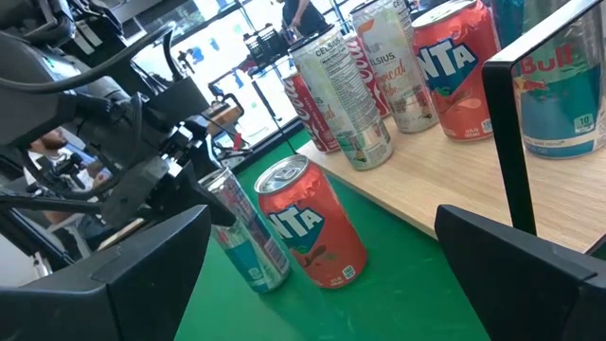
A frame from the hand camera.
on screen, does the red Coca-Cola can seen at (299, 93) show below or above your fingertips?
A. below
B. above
B. above
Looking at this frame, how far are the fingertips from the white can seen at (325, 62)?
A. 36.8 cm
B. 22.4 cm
B. 22.4 cm
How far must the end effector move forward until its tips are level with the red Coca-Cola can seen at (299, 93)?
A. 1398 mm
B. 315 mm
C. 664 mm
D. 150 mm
B. 315 mm
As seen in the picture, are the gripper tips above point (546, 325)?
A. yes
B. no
A. yes
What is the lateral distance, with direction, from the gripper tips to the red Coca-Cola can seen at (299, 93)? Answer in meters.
left 0.012 m
